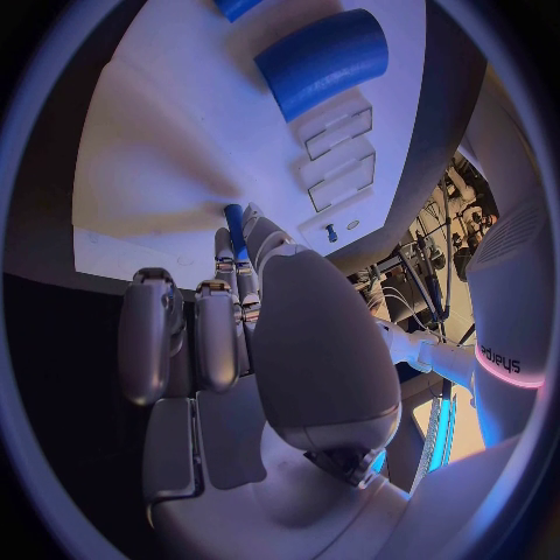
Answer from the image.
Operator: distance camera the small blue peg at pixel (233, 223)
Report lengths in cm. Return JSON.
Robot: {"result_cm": 13.2}
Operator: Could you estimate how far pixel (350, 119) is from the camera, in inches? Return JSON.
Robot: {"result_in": 3.2}
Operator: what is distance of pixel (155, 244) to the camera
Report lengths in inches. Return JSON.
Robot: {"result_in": 5.7}
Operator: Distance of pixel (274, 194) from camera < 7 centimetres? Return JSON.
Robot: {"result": false}
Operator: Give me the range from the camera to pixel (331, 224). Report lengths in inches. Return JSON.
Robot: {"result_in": 8.6}
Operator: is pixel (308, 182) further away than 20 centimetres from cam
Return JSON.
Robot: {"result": false}
